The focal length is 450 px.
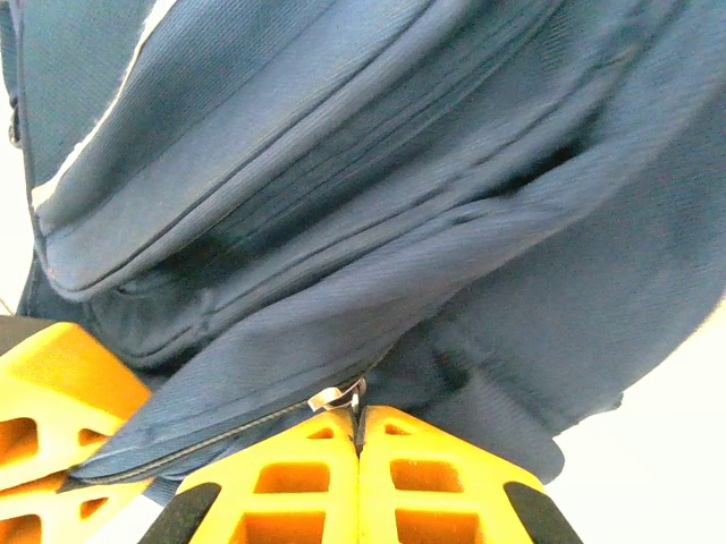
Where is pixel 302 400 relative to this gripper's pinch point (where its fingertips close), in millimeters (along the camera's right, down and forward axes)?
(-13, -7, -2)

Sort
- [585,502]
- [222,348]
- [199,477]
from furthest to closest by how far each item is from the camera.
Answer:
[585,502], [222,348], [199,477]

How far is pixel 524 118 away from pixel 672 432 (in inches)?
4.01

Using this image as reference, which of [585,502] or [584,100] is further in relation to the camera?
[585,502]

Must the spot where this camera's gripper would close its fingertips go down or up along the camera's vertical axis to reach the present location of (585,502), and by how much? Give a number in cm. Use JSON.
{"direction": "down", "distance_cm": 3.9}

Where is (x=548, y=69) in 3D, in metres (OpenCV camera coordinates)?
(0.034, -0.036, 0.079)

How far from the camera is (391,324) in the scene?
0.291 ft

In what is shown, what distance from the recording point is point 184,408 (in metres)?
0.09

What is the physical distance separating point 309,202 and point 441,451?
0.05 meters

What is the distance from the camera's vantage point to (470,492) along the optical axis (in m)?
0.06

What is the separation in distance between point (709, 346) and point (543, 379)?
51 millimetres

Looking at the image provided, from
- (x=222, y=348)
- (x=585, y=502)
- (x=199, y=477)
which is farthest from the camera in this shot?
(x=585, y=502)

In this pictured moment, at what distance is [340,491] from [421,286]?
0.04m

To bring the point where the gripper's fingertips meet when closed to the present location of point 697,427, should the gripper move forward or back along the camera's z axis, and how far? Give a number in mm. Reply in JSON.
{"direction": "forward", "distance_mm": 26}

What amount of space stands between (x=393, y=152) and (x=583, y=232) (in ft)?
0.15

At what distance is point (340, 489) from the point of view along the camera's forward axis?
62 mm

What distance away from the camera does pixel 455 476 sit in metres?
0.07

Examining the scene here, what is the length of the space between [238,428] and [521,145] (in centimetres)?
7.8

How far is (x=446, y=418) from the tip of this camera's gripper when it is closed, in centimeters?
2.1

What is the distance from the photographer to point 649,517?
0.421 ft

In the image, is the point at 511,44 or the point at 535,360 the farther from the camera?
the point at 535,360

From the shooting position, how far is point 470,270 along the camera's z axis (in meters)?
0.08

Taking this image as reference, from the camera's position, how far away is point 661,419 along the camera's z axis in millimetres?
125

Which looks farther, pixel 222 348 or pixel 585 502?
pixel 585 502

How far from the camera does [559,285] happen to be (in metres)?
0.10

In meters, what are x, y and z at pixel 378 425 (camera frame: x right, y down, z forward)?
(0.003, 0.029, 0.082)

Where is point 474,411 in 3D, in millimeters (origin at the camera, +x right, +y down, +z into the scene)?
(26, 32, 101)
